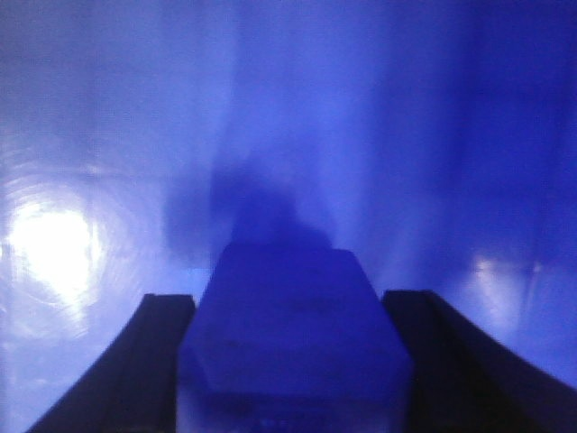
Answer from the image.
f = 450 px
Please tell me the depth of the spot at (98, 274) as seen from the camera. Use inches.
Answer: 6.2
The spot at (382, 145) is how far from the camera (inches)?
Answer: 6.3
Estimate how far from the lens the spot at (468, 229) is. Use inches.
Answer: 6.7
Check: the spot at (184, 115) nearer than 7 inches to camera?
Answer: Yes
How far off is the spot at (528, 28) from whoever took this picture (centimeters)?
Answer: 15.9
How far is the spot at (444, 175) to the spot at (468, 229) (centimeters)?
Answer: 2.3
